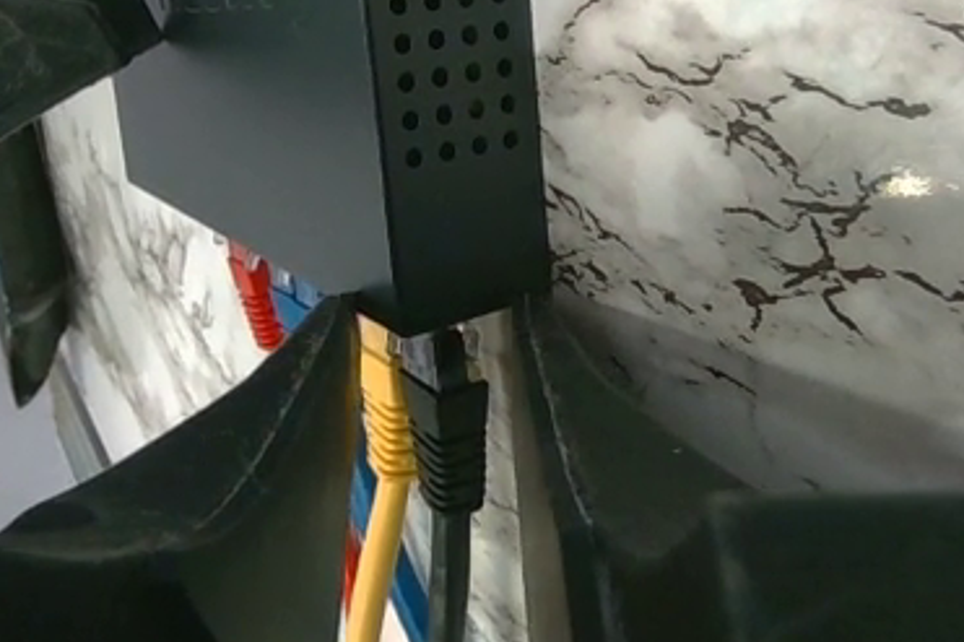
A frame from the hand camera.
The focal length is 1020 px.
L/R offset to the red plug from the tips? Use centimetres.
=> 4.2 left
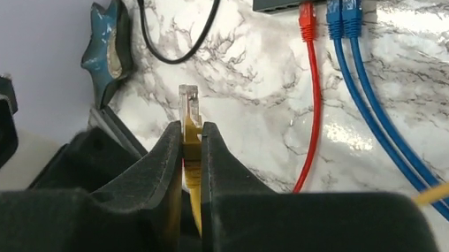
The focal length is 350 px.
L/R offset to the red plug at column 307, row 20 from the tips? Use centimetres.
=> 9.3 right
